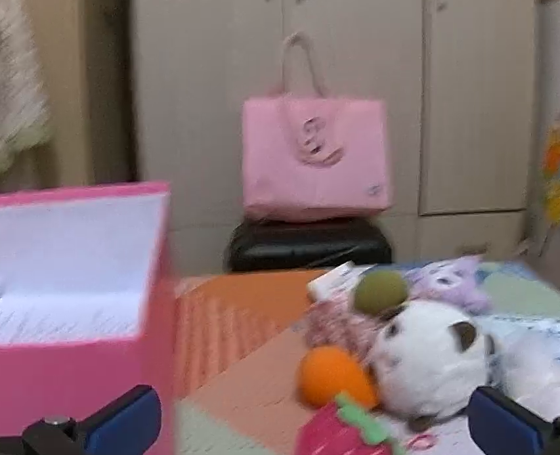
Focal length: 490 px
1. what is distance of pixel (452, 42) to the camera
113.2 cm
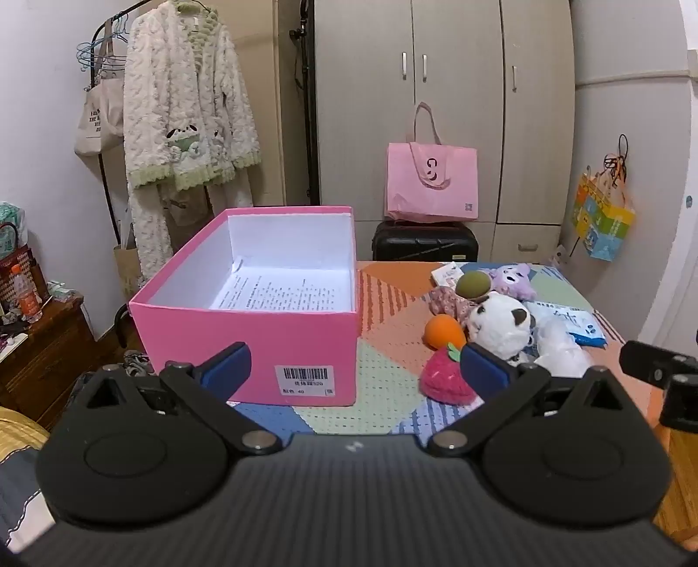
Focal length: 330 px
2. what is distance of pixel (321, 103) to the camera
104.3 cm
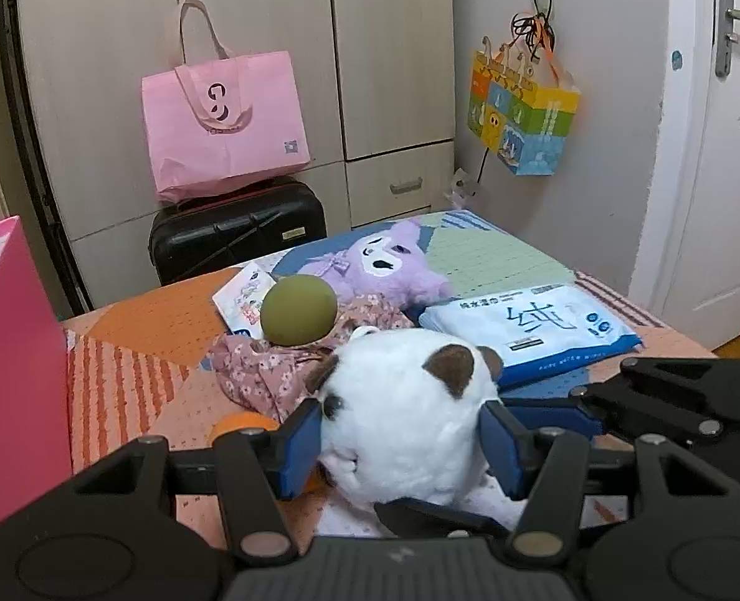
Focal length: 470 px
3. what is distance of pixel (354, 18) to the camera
95.1 cm
